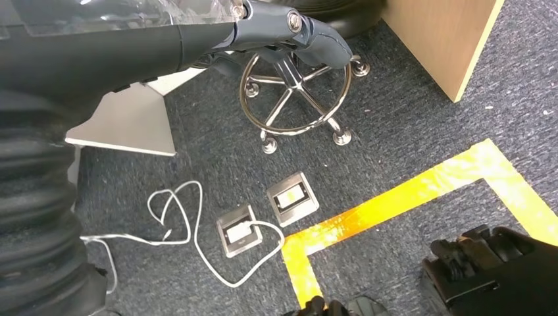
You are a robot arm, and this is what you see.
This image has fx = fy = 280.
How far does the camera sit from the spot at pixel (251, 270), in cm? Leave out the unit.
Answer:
72.2
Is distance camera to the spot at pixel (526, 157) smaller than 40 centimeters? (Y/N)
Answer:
N.
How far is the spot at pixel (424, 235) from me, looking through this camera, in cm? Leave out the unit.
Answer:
61.3
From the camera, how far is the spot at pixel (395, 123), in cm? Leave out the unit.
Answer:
71.5
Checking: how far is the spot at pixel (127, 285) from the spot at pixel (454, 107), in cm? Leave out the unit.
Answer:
101.7
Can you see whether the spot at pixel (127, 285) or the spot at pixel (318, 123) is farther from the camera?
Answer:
spot at pixel (127, 285)
